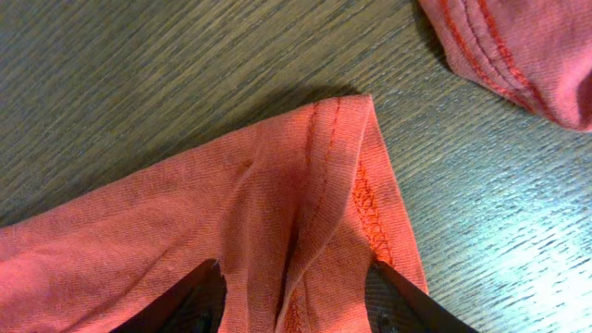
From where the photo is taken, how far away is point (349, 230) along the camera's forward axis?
0.094m

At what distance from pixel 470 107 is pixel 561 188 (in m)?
0.036

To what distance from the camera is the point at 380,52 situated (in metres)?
0.086

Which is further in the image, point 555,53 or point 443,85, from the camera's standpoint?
point 443,85

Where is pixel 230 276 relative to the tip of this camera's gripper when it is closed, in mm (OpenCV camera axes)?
(-21, 2, 5)

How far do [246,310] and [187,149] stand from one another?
2.24 inches

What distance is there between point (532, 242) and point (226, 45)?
11.0cm

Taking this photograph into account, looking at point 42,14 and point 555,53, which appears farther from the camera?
point 42,14

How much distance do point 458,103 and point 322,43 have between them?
43mm

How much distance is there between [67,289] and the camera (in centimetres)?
11.1

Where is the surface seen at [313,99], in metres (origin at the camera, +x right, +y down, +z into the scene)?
(0.006, -0.020, 0.090)

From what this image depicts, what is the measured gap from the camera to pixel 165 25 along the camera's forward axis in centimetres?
9.2

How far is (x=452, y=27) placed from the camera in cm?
7.5

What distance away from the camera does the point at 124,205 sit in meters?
0.101

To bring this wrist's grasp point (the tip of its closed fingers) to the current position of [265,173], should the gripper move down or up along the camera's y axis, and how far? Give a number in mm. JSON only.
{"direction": "up", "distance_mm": 32}

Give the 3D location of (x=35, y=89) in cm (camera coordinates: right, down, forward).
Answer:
(-8.8, -2.6, 10.1)

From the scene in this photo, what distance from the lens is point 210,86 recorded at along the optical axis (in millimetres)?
94

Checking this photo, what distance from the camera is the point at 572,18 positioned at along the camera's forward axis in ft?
0.202

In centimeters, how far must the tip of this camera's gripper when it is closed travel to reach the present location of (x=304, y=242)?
1.2

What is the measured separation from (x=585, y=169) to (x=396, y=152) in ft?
0.173

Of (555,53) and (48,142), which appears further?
(48,142)

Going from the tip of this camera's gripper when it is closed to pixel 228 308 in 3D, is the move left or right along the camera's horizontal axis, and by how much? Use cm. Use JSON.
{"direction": "left", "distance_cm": 2.2}

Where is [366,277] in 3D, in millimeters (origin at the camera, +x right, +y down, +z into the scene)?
(24, 36, 96)

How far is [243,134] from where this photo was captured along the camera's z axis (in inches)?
3.65

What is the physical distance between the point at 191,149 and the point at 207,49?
0.032 m
